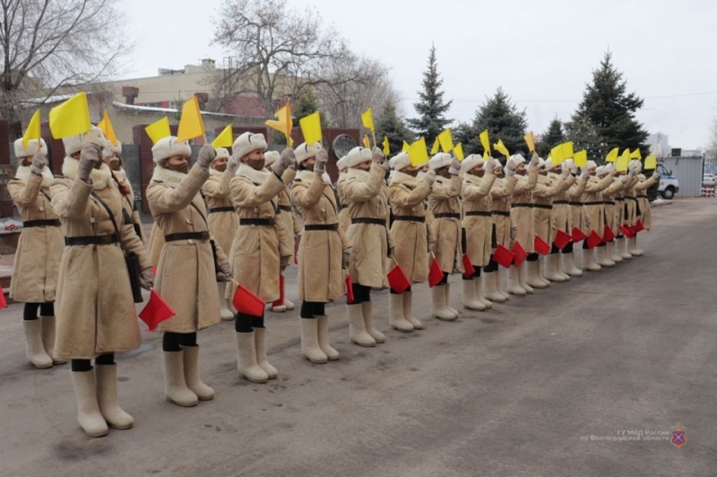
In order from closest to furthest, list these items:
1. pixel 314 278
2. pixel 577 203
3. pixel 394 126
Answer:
pixel 314 278
pixel 577 203
pixel 394 126

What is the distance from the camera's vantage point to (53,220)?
6.63m

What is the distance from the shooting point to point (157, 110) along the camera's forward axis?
1325 inches

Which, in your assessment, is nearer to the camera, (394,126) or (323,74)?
(394,126)

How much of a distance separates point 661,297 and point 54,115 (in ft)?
28.1

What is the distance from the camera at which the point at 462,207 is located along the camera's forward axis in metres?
9.69

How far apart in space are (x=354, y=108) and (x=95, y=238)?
45092mm

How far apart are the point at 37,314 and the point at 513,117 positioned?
58.3 feet

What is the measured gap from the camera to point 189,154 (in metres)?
5.31

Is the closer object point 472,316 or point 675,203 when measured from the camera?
point 472,316

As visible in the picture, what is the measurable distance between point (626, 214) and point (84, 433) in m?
11.7

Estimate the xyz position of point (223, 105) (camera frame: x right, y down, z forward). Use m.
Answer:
(-7.26, -7.16, 37.78)

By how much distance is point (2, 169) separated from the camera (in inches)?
478

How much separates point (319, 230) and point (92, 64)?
2106 cm

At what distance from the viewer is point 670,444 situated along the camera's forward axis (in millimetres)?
4602

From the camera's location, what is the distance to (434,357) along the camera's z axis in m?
6.79

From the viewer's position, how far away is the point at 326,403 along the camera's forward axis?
5402mm

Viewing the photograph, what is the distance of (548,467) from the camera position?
4.22 metres

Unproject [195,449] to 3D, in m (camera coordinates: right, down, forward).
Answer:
(-1.03, 1.34, 4.46)

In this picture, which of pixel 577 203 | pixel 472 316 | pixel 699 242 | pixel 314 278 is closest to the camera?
pixel 314 278

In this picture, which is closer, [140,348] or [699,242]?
[140,348]

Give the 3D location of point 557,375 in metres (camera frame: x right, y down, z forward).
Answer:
(1.75, 1.20, 6.18)

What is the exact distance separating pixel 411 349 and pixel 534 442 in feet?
8.45
